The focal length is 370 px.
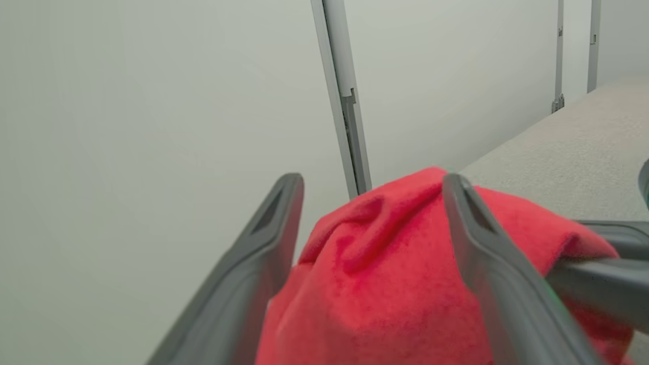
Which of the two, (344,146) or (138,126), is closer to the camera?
(138,126)

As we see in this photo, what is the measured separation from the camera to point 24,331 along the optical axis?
540 mm

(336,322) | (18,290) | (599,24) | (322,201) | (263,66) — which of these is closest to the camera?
(336,322)

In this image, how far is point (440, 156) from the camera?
3.285ft

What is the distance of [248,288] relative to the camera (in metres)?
0.075

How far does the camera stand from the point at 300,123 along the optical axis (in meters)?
0.713

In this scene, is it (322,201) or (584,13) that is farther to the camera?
(584,13)

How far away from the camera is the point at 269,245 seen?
84 millimetres

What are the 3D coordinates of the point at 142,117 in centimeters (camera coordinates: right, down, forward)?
(-25.8, -9.4, 55.9)

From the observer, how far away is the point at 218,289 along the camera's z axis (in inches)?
2.86

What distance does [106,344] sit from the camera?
1.990 ft

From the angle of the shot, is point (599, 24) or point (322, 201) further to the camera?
point (599, 24)

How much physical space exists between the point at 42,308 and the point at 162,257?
0.156 meters

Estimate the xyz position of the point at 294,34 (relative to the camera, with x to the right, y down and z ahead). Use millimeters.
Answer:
(-54, -270, 660)

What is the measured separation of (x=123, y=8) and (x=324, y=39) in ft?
1.089

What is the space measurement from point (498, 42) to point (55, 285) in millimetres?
1176

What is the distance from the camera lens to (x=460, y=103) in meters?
0.999

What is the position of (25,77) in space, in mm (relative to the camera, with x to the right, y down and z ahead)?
(-358, -127, 476)

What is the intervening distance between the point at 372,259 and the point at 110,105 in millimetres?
524

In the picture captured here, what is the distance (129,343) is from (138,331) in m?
0.021

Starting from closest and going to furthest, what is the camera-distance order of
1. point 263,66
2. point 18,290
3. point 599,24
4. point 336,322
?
point 336,322 < point 18,290 < point 263,66 < point 599,24

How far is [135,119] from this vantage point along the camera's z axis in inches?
21.84

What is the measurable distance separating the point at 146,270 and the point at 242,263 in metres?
0.606
